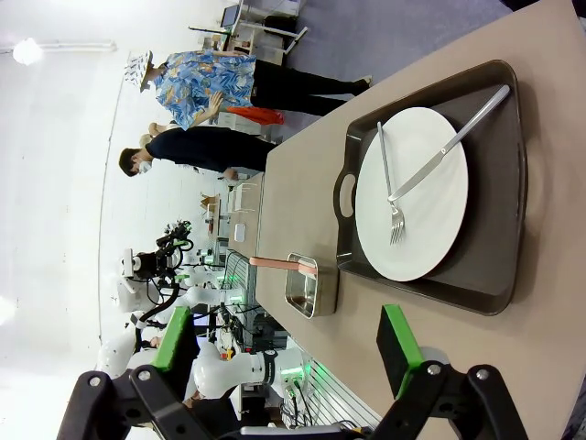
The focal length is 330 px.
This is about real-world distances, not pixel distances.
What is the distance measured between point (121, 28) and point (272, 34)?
227.1cm

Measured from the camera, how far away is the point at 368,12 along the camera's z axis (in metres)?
2.185

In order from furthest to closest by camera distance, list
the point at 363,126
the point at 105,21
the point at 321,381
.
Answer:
the point at 105,21, the point at 321,381, the point at 363,126

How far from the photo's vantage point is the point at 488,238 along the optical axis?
1.128ft

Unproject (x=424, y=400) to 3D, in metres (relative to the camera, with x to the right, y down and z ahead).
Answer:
(0.037, 0.049, 0.080)

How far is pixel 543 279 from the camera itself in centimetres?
27.2

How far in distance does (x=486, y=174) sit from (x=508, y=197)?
44 mm

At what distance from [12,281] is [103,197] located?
1.999 m

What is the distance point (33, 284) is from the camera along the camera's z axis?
3.733m

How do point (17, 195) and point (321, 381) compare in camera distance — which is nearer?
point (321, 381)

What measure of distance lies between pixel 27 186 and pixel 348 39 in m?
4.607

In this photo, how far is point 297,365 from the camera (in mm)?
1133

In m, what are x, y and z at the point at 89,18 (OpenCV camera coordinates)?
(-2.896, -2.941, 3.385)

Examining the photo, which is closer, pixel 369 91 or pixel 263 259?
pixel 369 91

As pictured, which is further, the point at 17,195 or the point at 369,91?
the point at 17,195

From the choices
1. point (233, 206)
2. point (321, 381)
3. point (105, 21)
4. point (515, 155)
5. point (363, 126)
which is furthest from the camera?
point (105, 21)

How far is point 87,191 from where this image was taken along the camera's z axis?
4.075 m

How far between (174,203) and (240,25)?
2592 millimetres

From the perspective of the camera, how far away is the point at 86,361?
158.39 inches

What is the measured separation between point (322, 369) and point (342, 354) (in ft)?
1.437

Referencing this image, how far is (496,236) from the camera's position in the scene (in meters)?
0.332

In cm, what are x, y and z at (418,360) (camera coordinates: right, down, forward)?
(4.1, 4.4, 9.7)

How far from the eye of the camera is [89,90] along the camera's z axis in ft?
13.083
